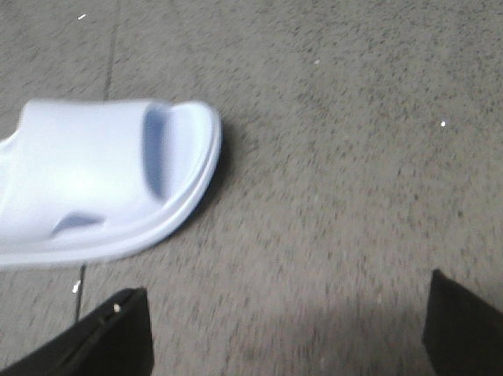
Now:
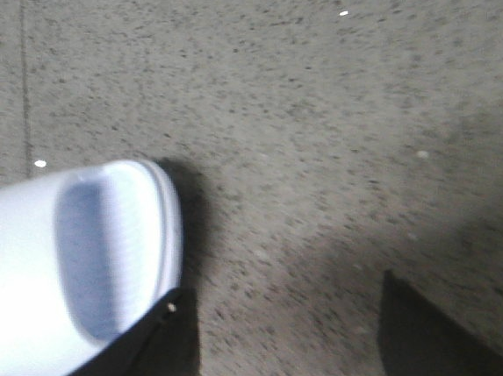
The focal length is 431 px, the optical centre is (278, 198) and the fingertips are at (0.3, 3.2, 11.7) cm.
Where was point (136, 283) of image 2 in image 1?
[178, 182]
